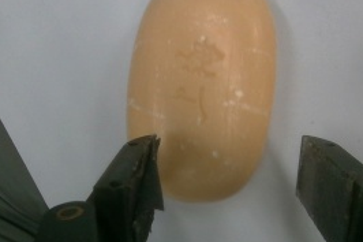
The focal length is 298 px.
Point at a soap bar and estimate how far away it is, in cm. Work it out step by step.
Pixel: (203, 85)
Opposite edges: (128, 76), (273, 97)
Size in the image = √((273 - 128)² + (97 - 76)²) = 147 px
True size ≈ 5.9 cm
Distance = focal length · true size / size in the image = 298 · 5.9 / 147 = 12.0 cm
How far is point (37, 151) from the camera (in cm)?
14.4
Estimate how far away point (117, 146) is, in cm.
14.0
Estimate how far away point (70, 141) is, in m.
0.14
